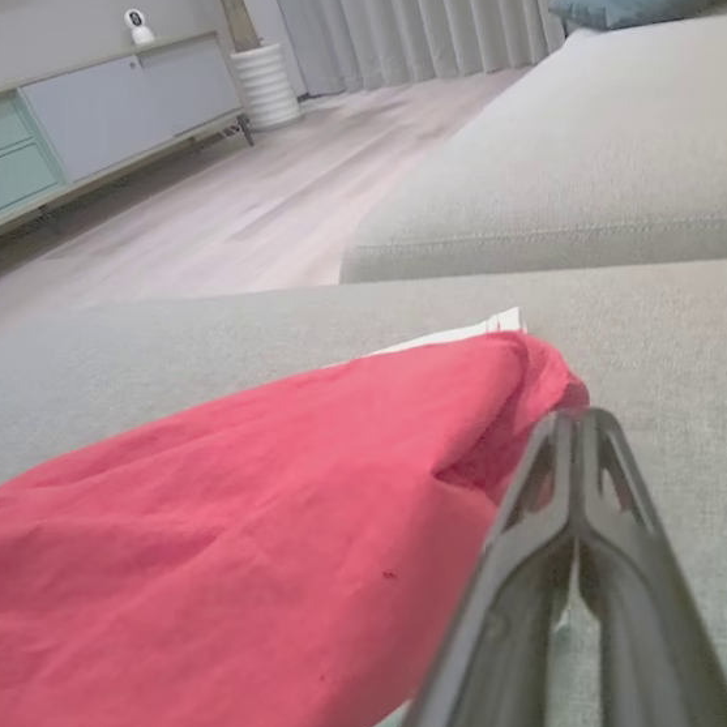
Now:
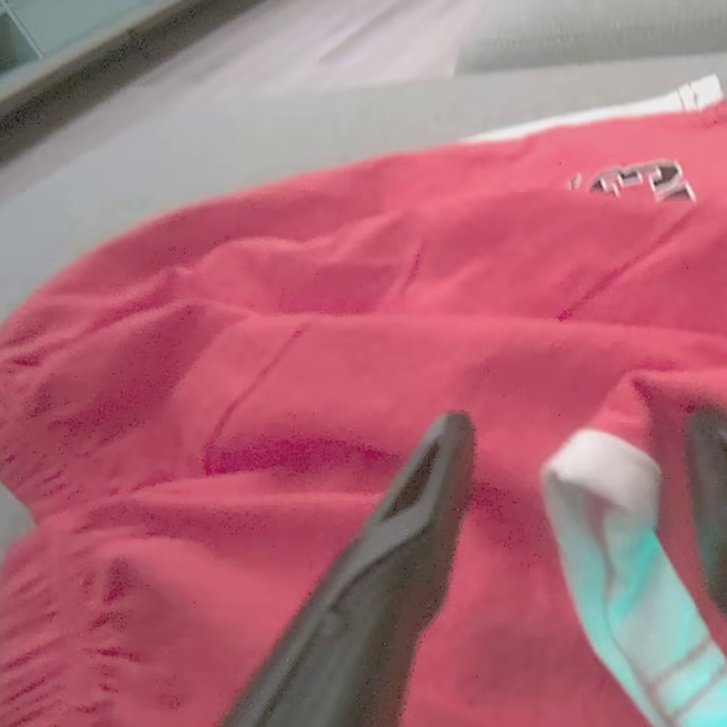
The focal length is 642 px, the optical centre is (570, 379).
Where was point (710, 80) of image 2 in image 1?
[513, 311]
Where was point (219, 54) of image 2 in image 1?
[132, 229]
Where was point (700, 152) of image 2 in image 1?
[490, 382]
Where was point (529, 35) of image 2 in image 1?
[403, 242]
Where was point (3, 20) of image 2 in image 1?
out of view
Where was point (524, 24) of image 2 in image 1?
[399, 232]
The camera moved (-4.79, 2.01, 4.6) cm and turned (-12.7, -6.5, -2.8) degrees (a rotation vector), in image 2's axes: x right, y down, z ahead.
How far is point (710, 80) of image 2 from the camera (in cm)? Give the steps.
Same point in image 1: (513, 311)
Lens distortion: small
Corrected for the turn = (513, 311) rotated by (12.7, 6.5, 2.8) degrees = (592, 160)
Parallax in x = 592 − 710 = -118 px
Pixels from centre = 592 − 570 = 22 px
Depth = (focal length × move right − pixels from centre × move ahead) ÷ parallax = (642 × (-4.79) − 22 × 4.6) ÷ (-118) = (-3075.18 − 101.2) ÷ (-118) = -3176.38 ÷ (-118) = 26.9 cm
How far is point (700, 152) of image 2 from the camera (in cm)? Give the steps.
Same point in image 1: (490, 382)
Lens distortion: small
Corrected for the turn = (490, 382) rotated by (12.7, 6.5, 2.8) degrees = (566, 236)
Parallax in x = 566 − 700 = -134 px
Pixels from centre = 566 − 570 = -4 px
Depth = (focal length × move right − pixels from centre × move ahead) ÷ parallax = (642 × (-4.79) − (-4) × 4.6) ÷ (-134) = (-3075.18 − (-18.4)) ÷ (-134) = -3056.78 ÷ (-134) = 22.8 cm
